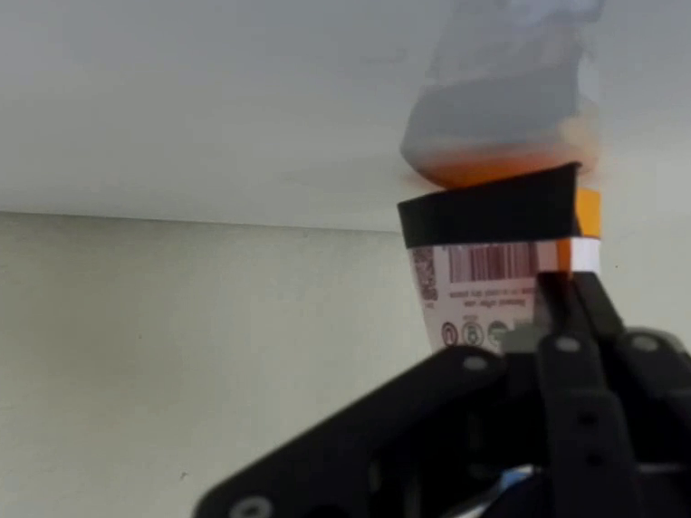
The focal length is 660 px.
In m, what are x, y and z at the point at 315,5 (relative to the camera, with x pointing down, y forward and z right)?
(-0.036, 0.096, -0.004)

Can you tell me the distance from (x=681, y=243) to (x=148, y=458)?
364 millimetres

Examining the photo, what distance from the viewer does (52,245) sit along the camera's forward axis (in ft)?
1.38

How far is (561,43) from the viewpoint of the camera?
0.10m

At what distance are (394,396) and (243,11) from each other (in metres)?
0.06

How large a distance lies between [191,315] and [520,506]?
34.9cm

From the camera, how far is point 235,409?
0.41m

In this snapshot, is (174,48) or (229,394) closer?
(174,48)

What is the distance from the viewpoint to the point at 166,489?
1.366ft

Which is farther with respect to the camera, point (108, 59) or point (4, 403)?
point (4, 403)

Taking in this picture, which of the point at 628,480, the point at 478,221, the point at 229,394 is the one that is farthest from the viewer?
the point at 229,394

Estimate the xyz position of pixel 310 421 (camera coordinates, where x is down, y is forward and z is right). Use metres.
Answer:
(0.099, 0.414, -0.020)

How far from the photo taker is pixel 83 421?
1.372 feet

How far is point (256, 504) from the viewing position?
0.09 meters

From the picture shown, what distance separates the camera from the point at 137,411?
0.42m

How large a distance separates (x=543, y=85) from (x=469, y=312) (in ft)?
0.27

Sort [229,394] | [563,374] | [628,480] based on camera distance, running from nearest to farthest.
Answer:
[628,480] < [563,374] < [229,394]

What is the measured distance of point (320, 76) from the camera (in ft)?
0.41

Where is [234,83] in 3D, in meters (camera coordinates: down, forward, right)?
(-0.035, 0.134, -0.021)

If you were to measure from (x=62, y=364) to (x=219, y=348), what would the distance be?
8.9 centimetres

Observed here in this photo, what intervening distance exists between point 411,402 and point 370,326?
0.30m

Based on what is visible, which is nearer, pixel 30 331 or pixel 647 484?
pixel 647 484

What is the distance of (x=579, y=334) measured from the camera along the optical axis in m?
0.13
